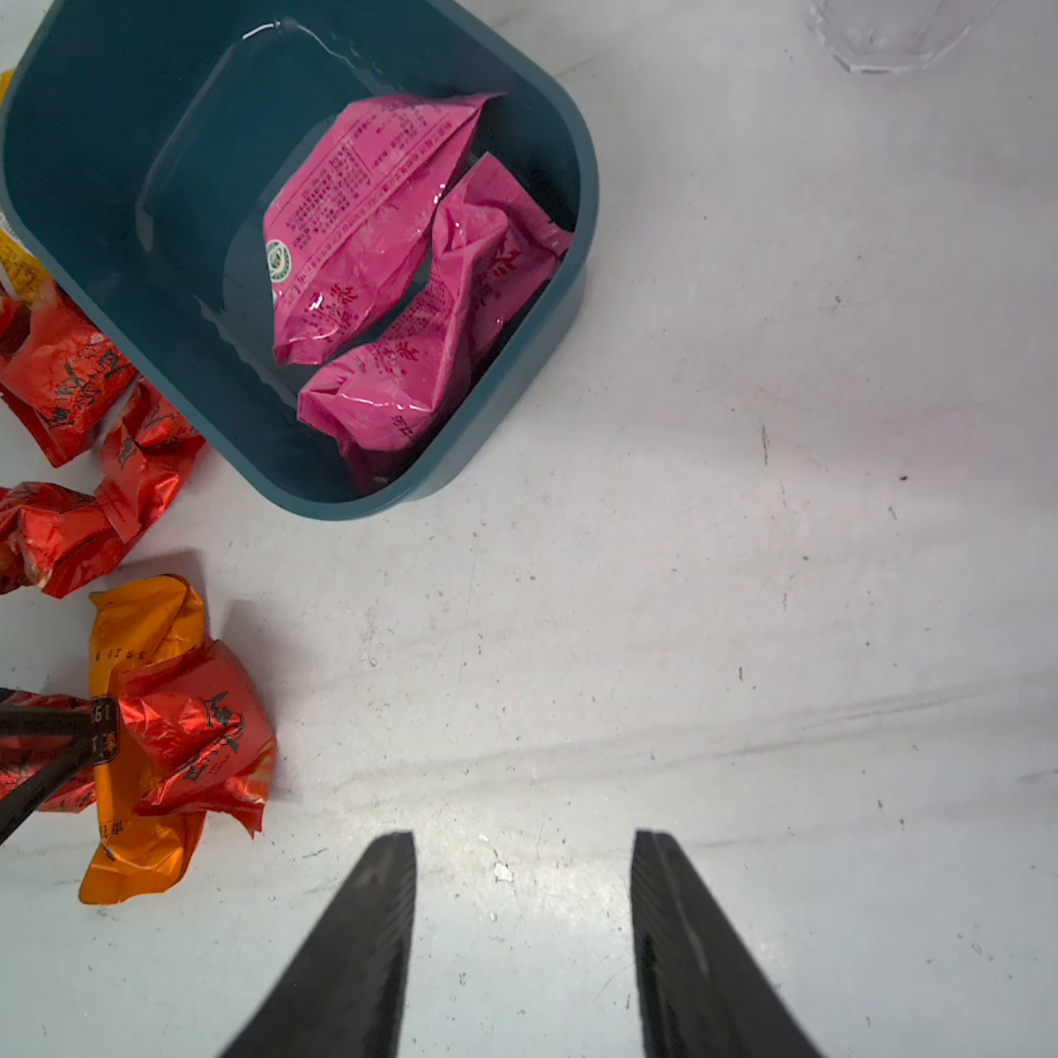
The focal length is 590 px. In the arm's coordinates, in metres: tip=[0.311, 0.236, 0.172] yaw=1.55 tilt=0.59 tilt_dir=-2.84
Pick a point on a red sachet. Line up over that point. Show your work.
Red sachet: at (48, 541)
Going straight down, the gripper lands at: (609, 695)
Gap right in the picture ≈ -0.243 m
Gap up in the picture ≈ 0.059 m
Picture right, in the arm's axes = (cos(yaw), sin(yaw)) = (cos(1.55), sin(1.55)) = (0.021, 1.000)
Picture up, in the arm's axes = (-sin(yaw), cos(yaw)) = (-1.000, 0.021)
Move = gap right · picture right + gap up · picture up = -0.243 · (0.021, 1.000) + 0.059 · (-1.000, 0.021) = (-0.064, -0.242) m
Goal = tip + move = (0.311, 0.236) + (-0.064, -0.242) = (0.247, -0.006) m
Length of the move = √((-0.064)² + (-0.242)²) = 0.250 m
Already lined up (within 0.02 m)? 0.250 ≥ 0.02, so no
